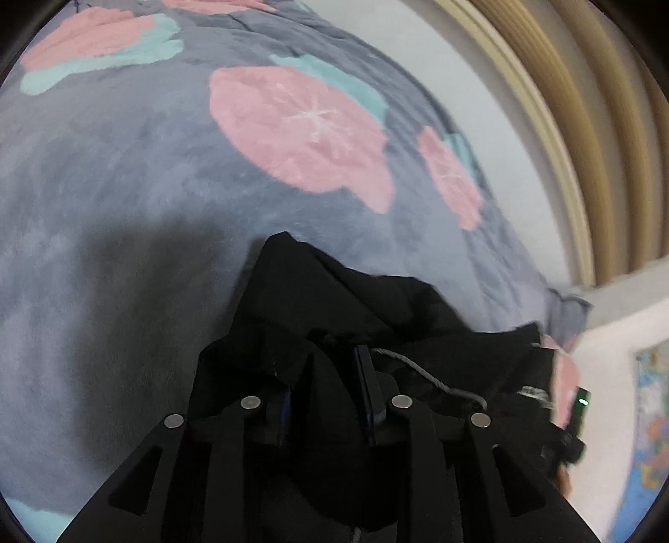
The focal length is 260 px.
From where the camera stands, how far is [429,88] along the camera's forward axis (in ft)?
1.385

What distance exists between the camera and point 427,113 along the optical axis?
39.9cm

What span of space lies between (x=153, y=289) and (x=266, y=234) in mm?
81

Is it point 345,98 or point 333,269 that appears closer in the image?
point 333,269

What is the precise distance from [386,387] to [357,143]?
24.8cm

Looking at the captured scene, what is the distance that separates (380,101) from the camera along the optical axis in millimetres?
309

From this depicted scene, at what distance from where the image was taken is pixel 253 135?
0.171 metres

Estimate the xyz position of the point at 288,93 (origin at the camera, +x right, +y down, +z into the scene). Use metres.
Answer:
(-0.043, -0.187, 0.202)

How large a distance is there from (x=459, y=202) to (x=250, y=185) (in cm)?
37.6

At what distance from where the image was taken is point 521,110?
0.367 m

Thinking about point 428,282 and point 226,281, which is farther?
point 428,282

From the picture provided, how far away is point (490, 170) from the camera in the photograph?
0.532 metres

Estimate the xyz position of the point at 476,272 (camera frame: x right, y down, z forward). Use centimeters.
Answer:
(24.4, -1.7, 38.7)

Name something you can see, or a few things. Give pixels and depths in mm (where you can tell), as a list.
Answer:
- blanket (126, 209): 108 mm
- garment (335, 301)
- curtain (586, 105)

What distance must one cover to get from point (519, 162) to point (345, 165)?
56.6cm

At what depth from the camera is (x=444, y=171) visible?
0.384 meters

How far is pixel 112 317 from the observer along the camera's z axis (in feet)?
0.317
